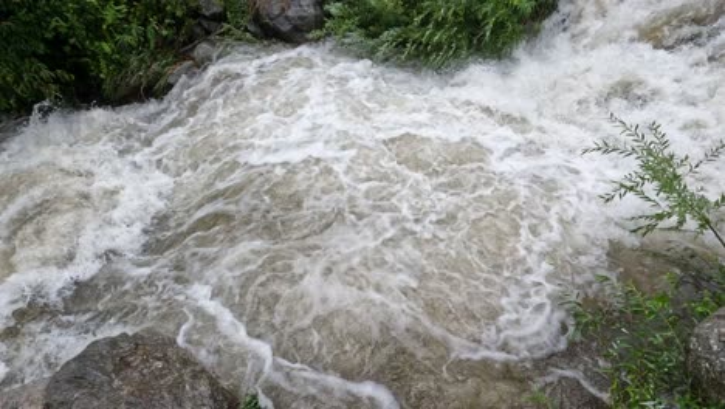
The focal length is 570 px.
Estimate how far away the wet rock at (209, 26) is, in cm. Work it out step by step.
Edges: (198, 20), (221, 26)
Actual size ≈ 32.6 cm
Size in pixels = √((221 − 198)² + (26 − 20)²) = 24 px
Distance = focal length × actual size ÷ size in pixels = 570 × 32.6 ÷ 24 = 774.2 cm
